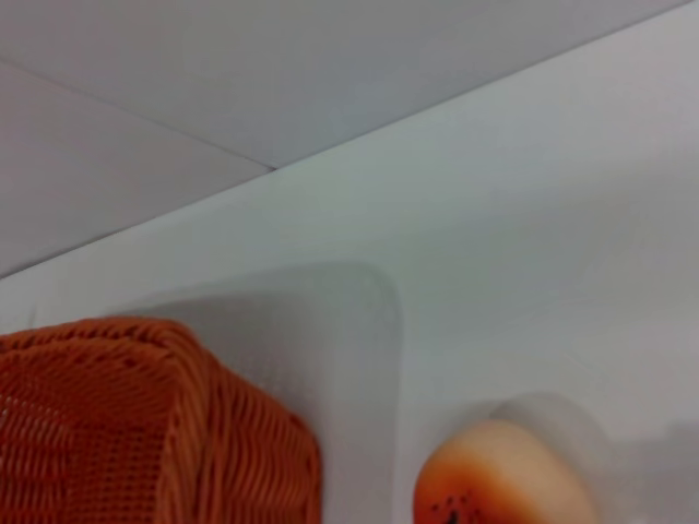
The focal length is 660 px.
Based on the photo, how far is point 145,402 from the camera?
0.347 m

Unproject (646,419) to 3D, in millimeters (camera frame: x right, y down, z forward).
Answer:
(91, 49, 210)

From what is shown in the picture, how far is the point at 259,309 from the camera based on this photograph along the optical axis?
1.160ft

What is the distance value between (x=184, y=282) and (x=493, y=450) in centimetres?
25.7

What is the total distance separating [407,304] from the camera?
28.5 centimetres

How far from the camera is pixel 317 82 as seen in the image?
285mm

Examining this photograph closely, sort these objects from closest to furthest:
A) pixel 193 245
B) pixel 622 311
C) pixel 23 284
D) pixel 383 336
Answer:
pixel 622 311 < pixel 383 336 < pixel 193 245 < pixel 23 284

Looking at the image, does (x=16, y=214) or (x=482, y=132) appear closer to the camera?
(x=482, y=132)

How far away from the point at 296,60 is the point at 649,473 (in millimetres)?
197

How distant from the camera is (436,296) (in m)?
0.275

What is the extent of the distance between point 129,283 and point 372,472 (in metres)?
0.252

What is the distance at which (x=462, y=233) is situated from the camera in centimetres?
27.4

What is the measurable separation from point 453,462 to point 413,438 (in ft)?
0.191

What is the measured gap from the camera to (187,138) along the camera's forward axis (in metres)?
0.336

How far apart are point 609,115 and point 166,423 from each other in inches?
10.47

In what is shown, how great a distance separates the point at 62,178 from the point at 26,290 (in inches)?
8.92

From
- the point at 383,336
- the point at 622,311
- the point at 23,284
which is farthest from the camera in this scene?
the point at 23,284

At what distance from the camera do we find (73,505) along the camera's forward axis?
416mm

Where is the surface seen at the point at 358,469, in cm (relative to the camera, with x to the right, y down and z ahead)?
(0.1, 8.8, 28.3)

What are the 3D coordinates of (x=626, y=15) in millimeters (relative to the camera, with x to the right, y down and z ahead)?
(97, -89, 240)

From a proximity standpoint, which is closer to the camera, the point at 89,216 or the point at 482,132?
the point at 482,132

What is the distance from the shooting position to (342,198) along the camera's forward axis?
12.94 inches

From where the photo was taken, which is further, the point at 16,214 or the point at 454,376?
the point at 16,214
